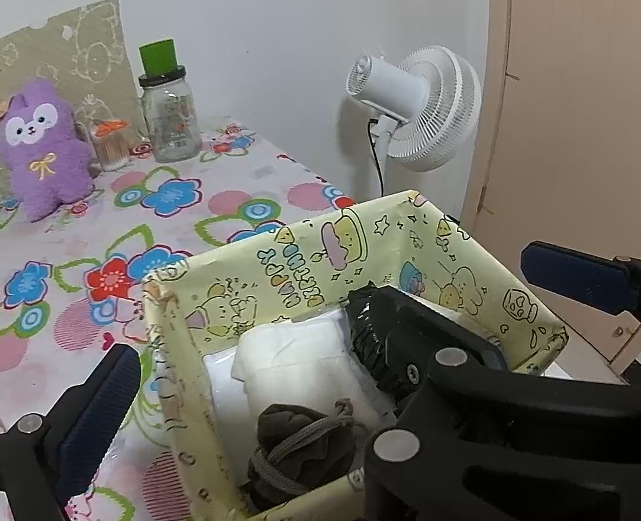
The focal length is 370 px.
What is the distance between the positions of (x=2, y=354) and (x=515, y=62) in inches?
51.77

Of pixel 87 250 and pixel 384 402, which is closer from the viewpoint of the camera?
pixel 384 402

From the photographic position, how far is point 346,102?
0.81m

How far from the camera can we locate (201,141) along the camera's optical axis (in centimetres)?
56.5

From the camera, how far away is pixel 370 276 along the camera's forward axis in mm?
273

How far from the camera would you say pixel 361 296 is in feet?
0.81

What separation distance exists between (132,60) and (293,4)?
0.34 meters

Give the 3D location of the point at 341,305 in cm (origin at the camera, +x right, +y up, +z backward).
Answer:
(1.6, -3.5, -27.8)

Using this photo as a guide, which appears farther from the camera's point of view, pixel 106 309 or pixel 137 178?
pixel 137 178

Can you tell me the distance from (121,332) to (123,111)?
0.45 meters

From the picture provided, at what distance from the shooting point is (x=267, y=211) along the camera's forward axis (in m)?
0.41

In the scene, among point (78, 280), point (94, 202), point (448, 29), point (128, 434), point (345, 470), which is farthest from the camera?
point (448, 29)

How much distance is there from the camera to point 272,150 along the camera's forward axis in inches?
20.56

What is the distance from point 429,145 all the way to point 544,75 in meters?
0.57

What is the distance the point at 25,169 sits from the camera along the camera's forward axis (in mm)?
378

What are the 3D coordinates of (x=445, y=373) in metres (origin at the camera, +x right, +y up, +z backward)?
(0.024, -0.022, -0.065)

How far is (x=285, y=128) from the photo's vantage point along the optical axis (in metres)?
0.76

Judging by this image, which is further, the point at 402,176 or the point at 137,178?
the point at 402,176

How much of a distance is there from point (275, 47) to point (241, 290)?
603mm

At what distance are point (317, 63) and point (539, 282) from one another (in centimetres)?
72.5

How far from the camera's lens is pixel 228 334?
244 millimetres

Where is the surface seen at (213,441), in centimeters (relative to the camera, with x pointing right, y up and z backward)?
(-5.0, -9.0, -15.8)

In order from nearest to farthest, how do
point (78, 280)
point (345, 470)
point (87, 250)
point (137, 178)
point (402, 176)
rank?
point (345, 470)
point (78, 280)
point (87, 250)
point (137, 178)
point (402, 176)
